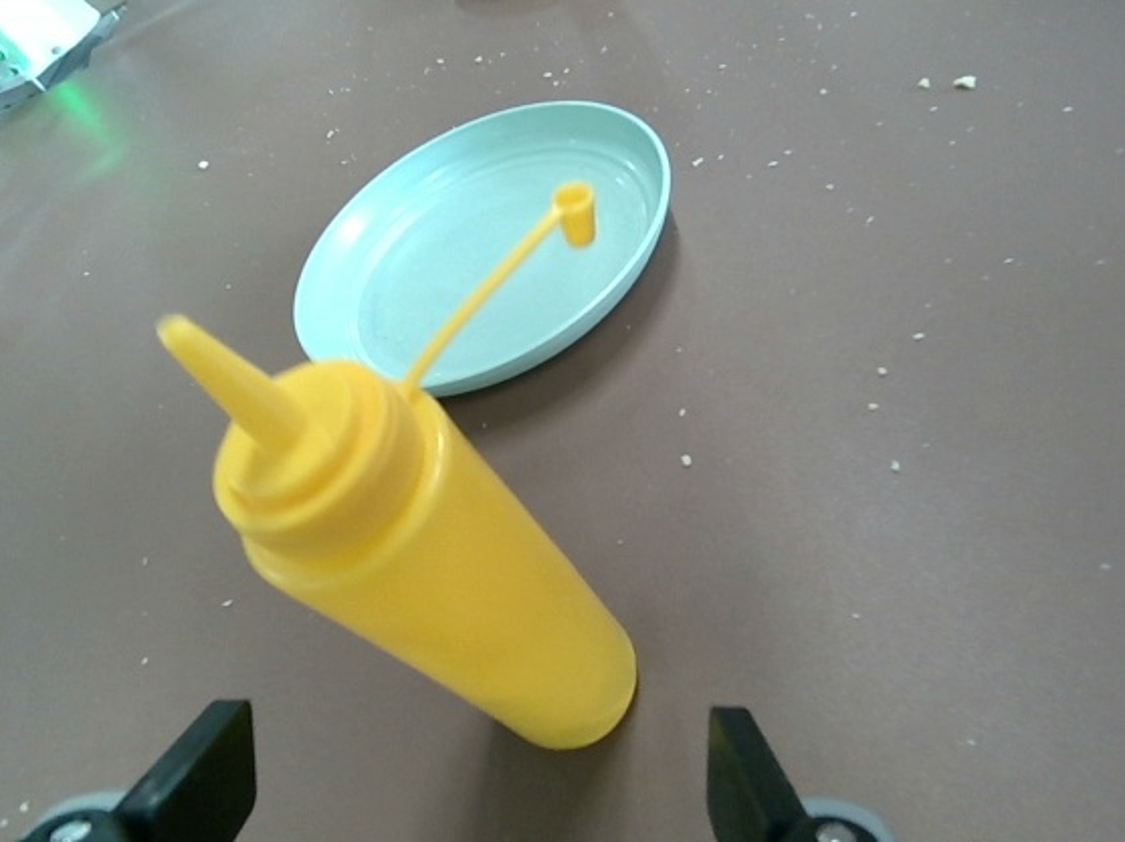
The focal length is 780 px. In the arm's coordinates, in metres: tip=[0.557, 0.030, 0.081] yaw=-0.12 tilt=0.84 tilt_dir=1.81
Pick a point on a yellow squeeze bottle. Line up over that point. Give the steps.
Yellow squeeze bottle: at (417, 560)
Where the gripper would land: (614, 811)
Offset right in the picture ≈ 0.004 m
Offset up in the picture ≈ 0.018 m
Picture right, in the arm's axes = (cos(yaw), sin(yaw)) = (cos(-0.12), sin(-0.12)) = (0.993, -0.120)
Picture up, in the arm's axes = (-sin(yaw), cos(yaw)) = (0.120, 0.993)
Move = offset right × picture right + offset up × picture up = 0.004 × (0.993, -0.120) + 0.018 × (0.120, 0.993) = (0.006, 0.017) m
Goal = tip + move = (0.557, 0.030) + (0.006, 0.017) = (0.563, 0.047) m
Length of the move = √(0.006² + 0.017²) = 0.018 m
Already lined up (within 0.02 m)? 0.018 < 0.02, so yes
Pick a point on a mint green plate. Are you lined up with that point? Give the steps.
Mint green plate: at (477, 235)
Where the gripper would land: (614, 811)
Offset right in the picture ≈ -0.052 m
Offset up in the picture ≈ 0.287 m
Picture right, in the arm's axes = (cos(yaw), sin(yaw)) = (cos(-0.12), sin(-0.12)) = (0.993, -0.120)
Picture up, in the arm's axes = (-sin(yaw), cos(yaw)) = (0.120, 0.993)
Move = offset right × picture right + offset up × picture up = -0.052 × (0.993, -0.120) + 0.287 × (0.120, 0.993) = (-0.017, 0.291) m
Goal = tip + move = (0.557, 0.030) + (-0.017, 0.291) = (0.540, 0.321) m
Length of the move = √((-0.017)² + 0.291²) = 0.291 m
Lined up (within 0.02 m)? 0.291 ≥ 0.02, so no
